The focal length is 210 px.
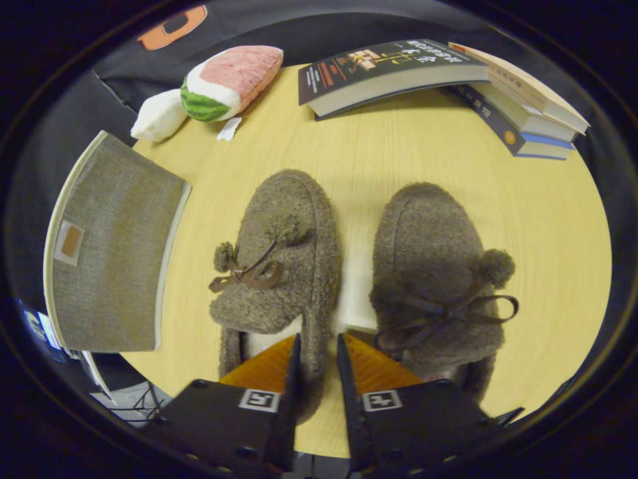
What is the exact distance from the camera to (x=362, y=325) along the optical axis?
6.15 inches

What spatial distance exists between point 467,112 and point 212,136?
426 mm

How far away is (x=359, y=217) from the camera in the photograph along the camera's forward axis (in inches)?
7.55

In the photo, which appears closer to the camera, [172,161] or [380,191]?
[380,191]

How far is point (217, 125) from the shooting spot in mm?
312

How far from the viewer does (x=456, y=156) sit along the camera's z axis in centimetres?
19.1

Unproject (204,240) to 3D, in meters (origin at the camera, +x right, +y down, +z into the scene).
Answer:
(-0.134, 0.001, 0.224)

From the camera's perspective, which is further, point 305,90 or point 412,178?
point 305,90

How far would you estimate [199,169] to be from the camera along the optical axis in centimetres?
27.6

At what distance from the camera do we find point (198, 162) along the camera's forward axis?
0.284 m

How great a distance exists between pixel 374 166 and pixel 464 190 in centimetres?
10.0

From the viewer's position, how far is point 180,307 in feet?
0.666

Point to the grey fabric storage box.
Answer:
(109, 245)

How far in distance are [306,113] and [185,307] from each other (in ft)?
1.108

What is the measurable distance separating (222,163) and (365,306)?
0.904 ft

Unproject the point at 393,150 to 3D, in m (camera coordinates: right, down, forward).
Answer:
(0.083, -0.116, 0.211)

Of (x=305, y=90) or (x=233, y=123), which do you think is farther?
(x=233, y=123)

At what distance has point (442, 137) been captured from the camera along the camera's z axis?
8.01 inches
